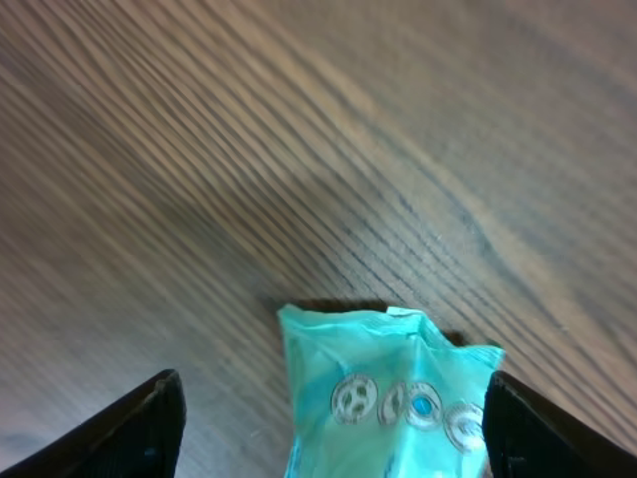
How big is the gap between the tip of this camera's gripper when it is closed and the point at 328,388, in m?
0.062

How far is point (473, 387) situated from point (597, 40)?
14.3 centimetres

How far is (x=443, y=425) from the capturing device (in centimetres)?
15.0

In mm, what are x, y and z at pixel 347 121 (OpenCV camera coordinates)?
(11, -44, 161)

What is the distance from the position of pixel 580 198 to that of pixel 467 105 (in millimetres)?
56

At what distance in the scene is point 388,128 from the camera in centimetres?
16.1

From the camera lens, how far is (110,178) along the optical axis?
0.159 metres

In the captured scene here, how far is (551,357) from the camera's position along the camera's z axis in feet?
0.518

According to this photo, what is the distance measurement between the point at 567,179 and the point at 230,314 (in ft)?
0.449

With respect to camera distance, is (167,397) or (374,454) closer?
(167,397)

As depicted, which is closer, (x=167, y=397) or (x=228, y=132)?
(x=167, y=397)

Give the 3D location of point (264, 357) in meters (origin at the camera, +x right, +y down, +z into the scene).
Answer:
(-0.019, 0.043, 0.157)

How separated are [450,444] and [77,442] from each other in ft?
0.414

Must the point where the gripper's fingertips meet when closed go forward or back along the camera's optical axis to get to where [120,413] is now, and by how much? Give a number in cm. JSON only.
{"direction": "back", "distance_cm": 2.2}

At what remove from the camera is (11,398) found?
155 millimetres

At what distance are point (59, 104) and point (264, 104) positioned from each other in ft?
0.248

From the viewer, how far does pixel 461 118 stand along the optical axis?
16.2 centimetres

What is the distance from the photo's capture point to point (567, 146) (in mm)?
162

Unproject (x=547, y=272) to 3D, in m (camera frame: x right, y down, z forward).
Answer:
(0.087, 0.013, 0.159)

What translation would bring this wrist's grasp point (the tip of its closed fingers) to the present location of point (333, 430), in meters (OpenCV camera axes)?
(0.003, 0.033, 0.057)

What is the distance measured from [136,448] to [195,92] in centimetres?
12.6

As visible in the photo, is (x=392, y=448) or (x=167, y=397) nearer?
(x=167, y=397)

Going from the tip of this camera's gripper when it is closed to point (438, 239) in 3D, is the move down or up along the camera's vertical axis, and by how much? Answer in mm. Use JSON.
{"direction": "up", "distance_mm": 34}

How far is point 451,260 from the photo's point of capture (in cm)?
15.9

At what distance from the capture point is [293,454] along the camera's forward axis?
0.155m
